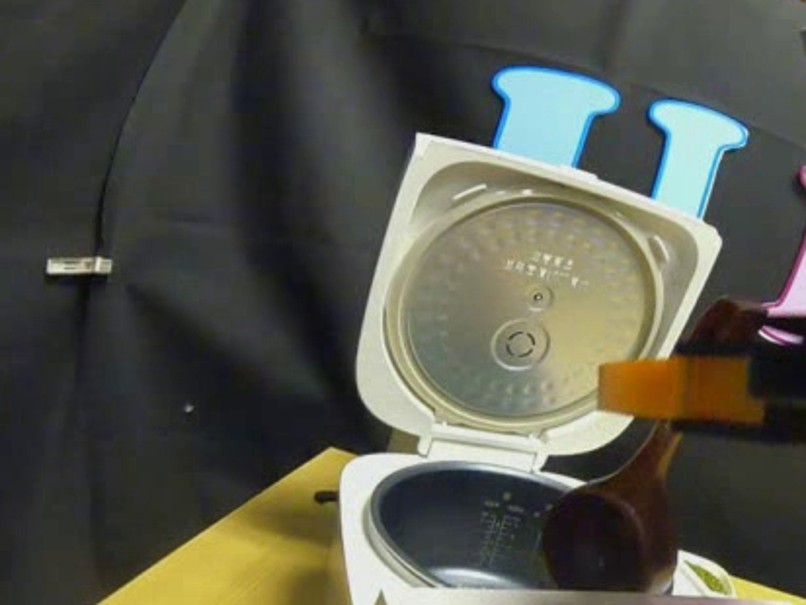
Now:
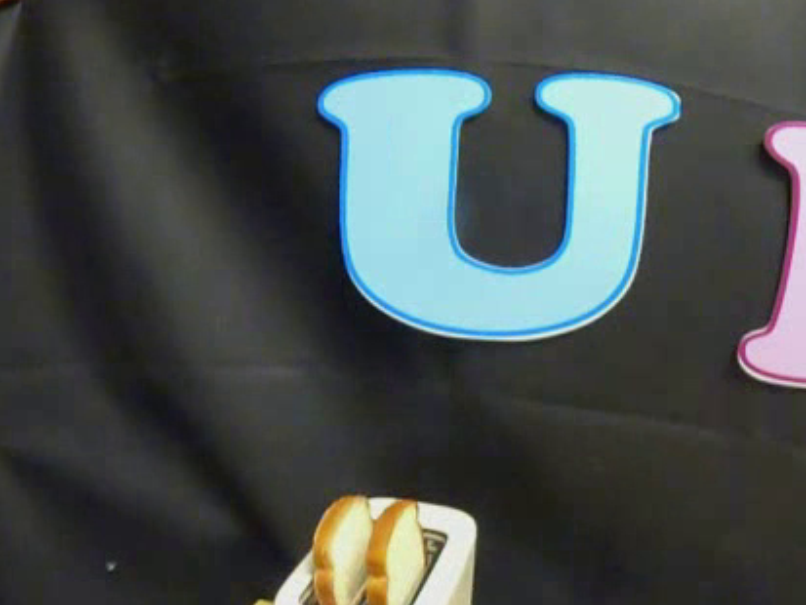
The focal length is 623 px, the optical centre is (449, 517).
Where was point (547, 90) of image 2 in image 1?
[658, 108]
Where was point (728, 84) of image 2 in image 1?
[783, 129]
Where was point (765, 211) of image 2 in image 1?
[791, 224]
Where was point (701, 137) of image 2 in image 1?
[757, 162]
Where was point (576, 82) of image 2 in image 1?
[679, 107]
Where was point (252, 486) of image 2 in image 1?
[347, 357]
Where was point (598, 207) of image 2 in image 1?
[673, 199]
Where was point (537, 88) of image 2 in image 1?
[652, 106]
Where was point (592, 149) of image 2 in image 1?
[679, 156]
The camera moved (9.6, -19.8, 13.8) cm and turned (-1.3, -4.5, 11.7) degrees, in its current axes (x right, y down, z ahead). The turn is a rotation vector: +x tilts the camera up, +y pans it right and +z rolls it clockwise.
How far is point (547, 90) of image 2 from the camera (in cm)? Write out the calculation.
In image 1: (658, 108)
Lens distortion: too large to triangulate
Estimated depth ~ 42.9 cm
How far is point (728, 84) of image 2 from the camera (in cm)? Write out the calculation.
In image 1: (783, 129)
Lens distortion: too large to triangulate
Estimated depth ~ 39.1 cm
